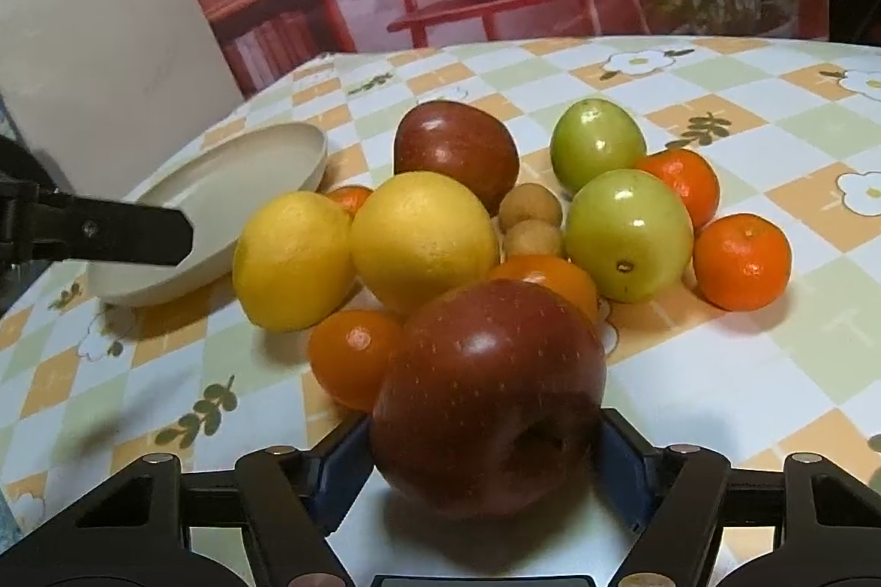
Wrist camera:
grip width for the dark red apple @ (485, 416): 5 cm
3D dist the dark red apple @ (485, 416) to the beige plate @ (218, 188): 37 cm
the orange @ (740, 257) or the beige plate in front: the orange
